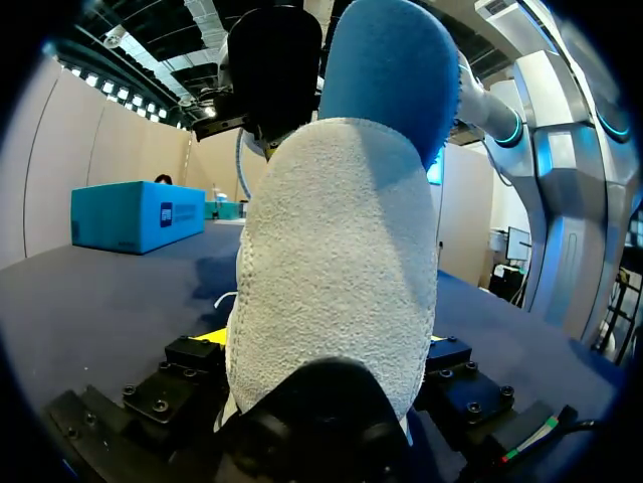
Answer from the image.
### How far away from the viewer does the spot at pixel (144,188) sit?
Looks like 0.286 m.

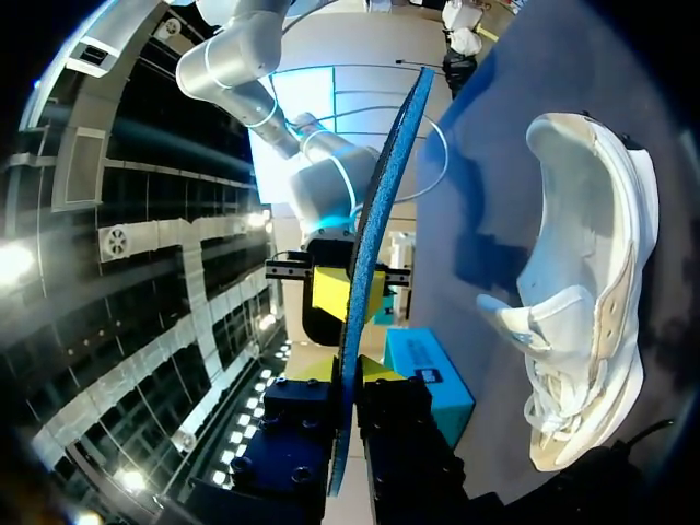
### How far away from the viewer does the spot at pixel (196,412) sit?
Looks like 3.414 m.

